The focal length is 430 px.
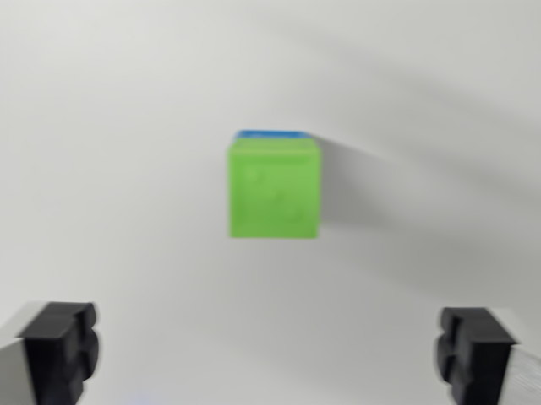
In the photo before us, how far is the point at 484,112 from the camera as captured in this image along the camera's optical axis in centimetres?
33.7

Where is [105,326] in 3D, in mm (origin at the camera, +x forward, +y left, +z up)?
(387, 155, -111)

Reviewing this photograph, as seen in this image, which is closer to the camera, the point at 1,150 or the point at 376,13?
the point at 376,13

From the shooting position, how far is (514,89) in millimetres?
332

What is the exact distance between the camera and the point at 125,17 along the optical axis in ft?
1.039

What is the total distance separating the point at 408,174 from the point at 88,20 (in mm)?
272

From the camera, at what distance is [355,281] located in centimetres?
37.6

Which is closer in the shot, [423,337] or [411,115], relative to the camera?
[411,115]

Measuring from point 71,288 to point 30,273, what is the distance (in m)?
0.036

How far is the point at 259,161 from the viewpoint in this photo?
0.243 meters

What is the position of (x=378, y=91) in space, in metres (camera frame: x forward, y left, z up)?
(0.332, -0.078, 0.087)

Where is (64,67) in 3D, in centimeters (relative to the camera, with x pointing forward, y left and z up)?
(32.6, 16.1, 10.3)

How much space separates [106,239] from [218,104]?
150mm

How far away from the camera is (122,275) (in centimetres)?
37.4

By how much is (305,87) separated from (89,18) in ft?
0.549

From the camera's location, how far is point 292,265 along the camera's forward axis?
0.372m

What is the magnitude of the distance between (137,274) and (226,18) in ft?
0.731

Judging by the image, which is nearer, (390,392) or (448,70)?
(448,70)

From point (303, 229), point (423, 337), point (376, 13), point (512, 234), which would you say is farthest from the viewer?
point (423, 337)

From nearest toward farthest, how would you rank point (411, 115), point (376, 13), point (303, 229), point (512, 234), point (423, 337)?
point (303, 229) → point (376, 13) → point (411, 115) → point (512, 234) → point (423, 337)

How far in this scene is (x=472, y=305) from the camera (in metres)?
0.382

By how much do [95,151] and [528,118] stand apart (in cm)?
34.4

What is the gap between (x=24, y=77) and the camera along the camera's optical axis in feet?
1.076
